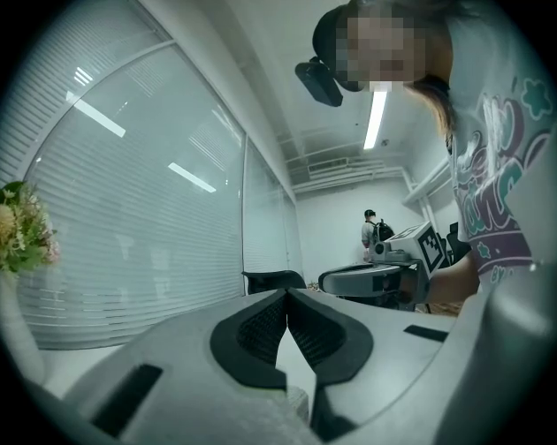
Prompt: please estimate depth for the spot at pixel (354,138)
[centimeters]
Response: 244.4

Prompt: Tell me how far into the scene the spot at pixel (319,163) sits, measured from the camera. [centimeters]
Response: 268.8

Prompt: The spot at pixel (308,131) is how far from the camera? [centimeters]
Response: 241.3

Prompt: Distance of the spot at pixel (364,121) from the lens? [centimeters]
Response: 201.7

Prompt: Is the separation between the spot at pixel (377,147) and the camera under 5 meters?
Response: Yep.

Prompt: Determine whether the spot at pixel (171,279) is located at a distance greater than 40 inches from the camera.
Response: Nope.

